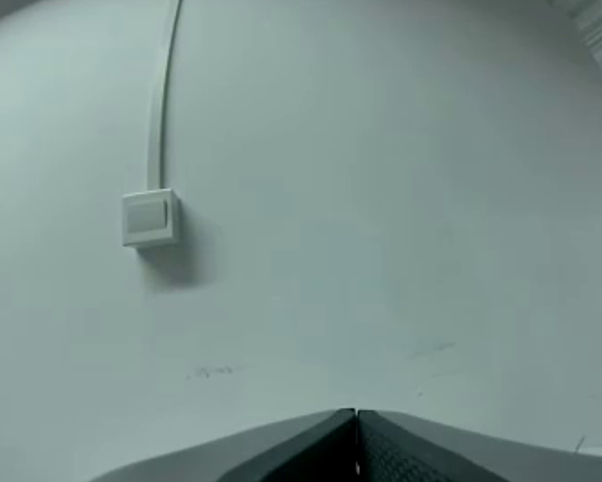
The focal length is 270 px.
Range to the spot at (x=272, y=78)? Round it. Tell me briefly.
Roughly 0.57 m from the viewpoint.
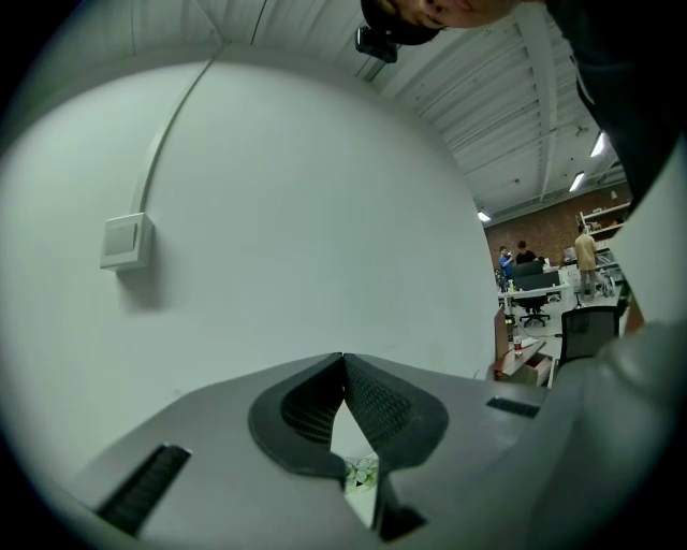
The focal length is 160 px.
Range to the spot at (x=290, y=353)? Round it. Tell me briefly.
Roughly 0.28 m from the viewpoint.
